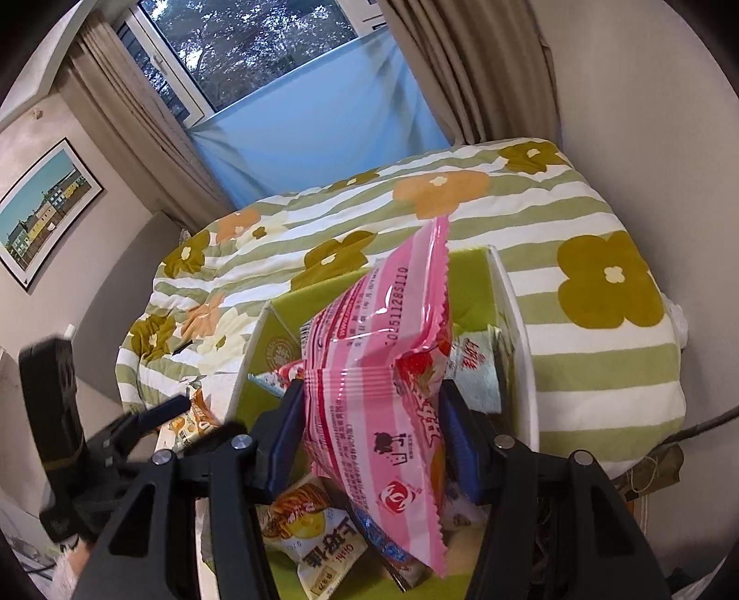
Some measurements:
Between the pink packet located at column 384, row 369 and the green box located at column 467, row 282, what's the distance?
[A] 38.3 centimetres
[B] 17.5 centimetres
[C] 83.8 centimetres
[B]
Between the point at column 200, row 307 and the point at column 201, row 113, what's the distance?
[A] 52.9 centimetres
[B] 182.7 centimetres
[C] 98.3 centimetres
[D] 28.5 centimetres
[C]
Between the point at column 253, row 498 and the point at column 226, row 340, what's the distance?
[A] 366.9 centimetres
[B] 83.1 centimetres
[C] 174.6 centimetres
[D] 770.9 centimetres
[B]
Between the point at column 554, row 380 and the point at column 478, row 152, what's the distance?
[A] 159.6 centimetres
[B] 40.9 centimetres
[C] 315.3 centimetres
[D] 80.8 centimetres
[D]
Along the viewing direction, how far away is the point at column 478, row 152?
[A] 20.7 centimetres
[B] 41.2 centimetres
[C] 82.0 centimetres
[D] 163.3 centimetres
[C]
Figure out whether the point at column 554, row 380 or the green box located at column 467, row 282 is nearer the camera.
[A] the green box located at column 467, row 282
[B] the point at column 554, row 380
[A]
